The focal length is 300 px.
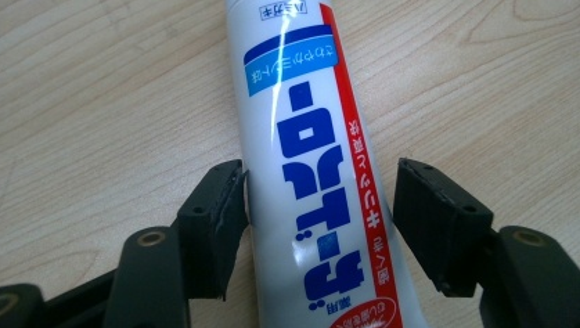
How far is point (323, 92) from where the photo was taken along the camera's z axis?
0.10m

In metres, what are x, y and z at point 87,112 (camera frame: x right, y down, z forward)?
(-0.085, -0.022, 0.125)

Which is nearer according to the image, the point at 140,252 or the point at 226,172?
the point at 140,252

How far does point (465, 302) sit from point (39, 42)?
20.9 centimetres

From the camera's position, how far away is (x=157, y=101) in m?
0.13

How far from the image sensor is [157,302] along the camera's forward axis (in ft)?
0.16

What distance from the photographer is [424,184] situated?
0.08 m

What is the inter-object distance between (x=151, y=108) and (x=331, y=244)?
0.302 ft

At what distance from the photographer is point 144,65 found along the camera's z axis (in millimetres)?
130

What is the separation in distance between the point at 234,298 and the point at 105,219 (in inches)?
2.34

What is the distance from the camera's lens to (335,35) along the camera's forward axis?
10.2 centimetres

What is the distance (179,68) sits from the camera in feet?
0.43

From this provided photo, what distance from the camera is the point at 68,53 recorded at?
0.426 ft

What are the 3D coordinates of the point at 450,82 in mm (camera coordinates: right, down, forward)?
(72, -37, 134)

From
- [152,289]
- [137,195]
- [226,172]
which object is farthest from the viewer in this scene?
[137,195]

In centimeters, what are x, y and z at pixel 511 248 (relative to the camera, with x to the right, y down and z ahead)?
(4.5, 1.7, 6.1)

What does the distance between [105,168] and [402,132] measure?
0.12 meters

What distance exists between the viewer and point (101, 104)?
0.13 meters

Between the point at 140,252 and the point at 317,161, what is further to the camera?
the point at 317,161

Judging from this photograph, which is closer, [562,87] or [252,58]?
[252,58]

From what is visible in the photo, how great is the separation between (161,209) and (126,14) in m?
0.09

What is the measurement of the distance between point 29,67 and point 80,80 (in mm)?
23

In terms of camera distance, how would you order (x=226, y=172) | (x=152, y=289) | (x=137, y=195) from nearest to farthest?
(x=152, y=289) < (x=226, y=172) < (x=137, y=195)
